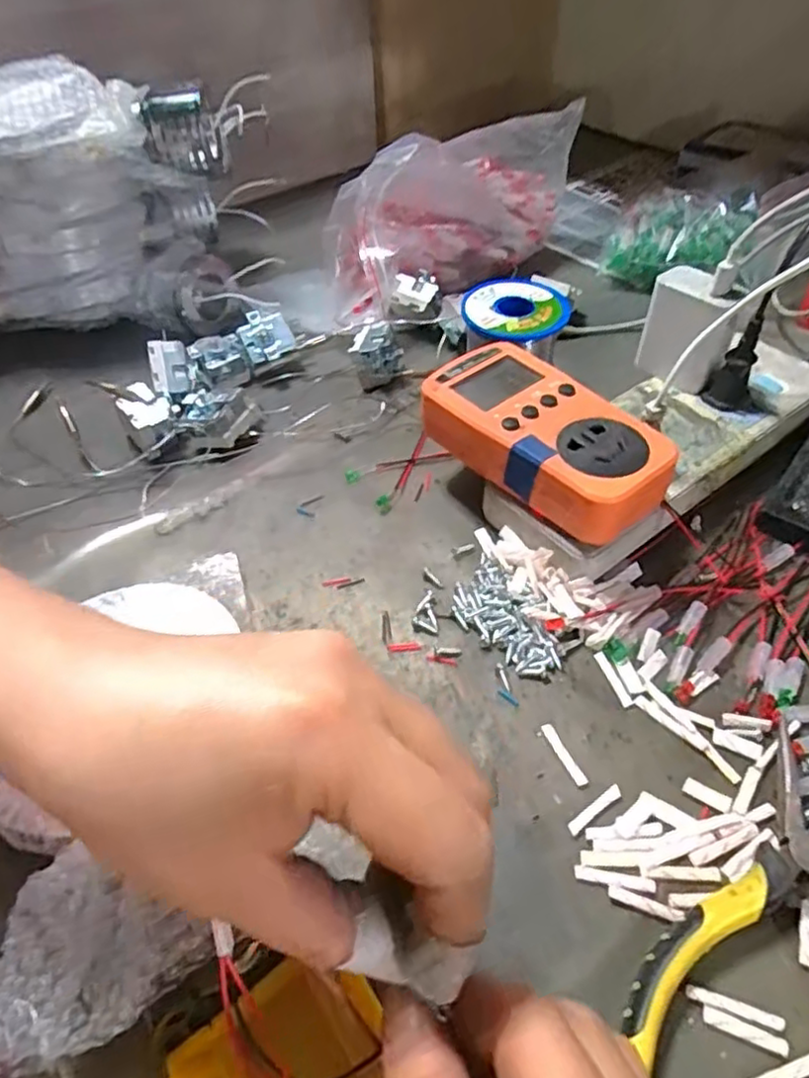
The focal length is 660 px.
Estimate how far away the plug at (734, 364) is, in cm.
36.6
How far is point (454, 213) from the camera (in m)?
0.466
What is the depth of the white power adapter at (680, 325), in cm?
37.9
